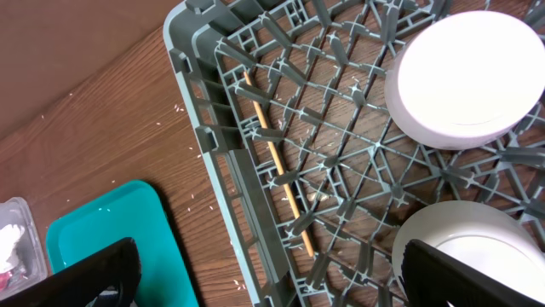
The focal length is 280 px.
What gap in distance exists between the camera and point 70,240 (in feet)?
1.713

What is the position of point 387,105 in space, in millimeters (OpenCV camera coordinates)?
(114, -46, 268)

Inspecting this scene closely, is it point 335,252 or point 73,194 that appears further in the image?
point 73,194

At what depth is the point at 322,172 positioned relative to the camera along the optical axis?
0.338 metres

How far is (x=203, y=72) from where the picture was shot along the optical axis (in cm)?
34.5

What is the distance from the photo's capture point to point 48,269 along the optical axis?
1.809 feet

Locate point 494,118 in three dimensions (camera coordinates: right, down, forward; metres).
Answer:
(0.168, -0.025, 0.205)

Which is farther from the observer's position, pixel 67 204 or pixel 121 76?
pixel 67 204

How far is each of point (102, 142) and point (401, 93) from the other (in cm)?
48.7

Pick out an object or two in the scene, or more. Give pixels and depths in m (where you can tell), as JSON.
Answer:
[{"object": "wooden stick", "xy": [277, 162], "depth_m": 0.335}, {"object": "grey dish rack", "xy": [204, 111]}]

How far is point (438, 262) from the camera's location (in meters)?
0.075

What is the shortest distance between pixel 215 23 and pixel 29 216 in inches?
22.44

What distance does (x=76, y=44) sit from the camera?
414mm

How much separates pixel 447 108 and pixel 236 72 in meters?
0.252

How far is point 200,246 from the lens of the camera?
1.367 ft

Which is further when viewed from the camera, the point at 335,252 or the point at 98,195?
the point at 98,195

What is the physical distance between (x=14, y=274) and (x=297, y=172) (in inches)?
24.60

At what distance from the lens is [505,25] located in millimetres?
199
